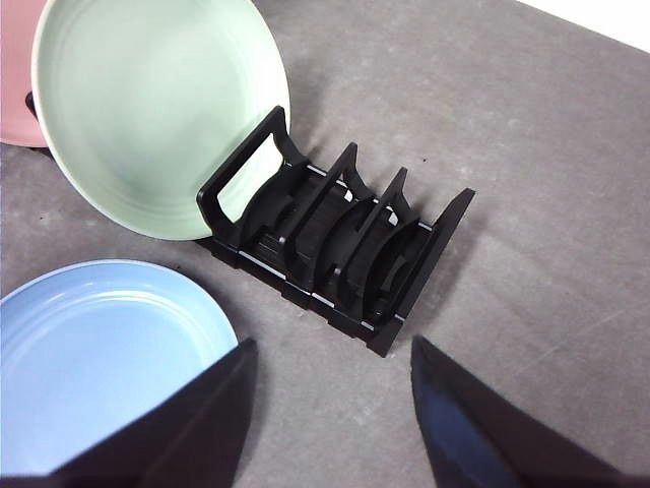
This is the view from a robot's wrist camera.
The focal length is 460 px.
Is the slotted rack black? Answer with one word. Yes
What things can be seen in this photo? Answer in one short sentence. There is a black slotted rack, a pale green plate, a light blue plate, part of a pink item and two dark gripper fingers on a grey surface.
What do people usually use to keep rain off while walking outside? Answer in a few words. An umbrella or raincoat
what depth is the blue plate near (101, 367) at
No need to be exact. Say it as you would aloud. Three hundred twenty-four millimetres
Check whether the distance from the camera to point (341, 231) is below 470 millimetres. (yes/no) Yes
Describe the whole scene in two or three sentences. A black rack with upright dividers sits on a grey surface, with a pale green plate leaning by it and a light blue plate lying nearby. Part of a pink item shows in the upper left corner. Two dark gripper fingers reach in from the bottom of the view.
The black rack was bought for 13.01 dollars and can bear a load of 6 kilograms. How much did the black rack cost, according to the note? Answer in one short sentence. The black rack cost 13.01 dollars.
